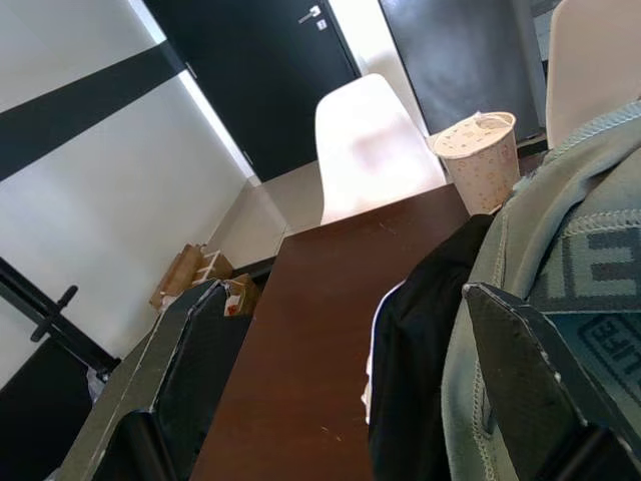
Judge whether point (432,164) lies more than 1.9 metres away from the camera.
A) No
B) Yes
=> A) No
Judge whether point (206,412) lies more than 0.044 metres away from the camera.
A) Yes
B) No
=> A) Yes
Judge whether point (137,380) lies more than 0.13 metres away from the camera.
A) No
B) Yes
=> A) No
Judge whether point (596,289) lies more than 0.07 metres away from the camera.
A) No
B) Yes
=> B) Yes
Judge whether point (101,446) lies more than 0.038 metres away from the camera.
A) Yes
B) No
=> A) Yes
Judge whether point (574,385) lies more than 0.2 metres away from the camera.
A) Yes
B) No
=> B) No
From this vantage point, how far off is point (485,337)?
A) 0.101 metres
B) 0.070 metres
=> A) 0.101 metres
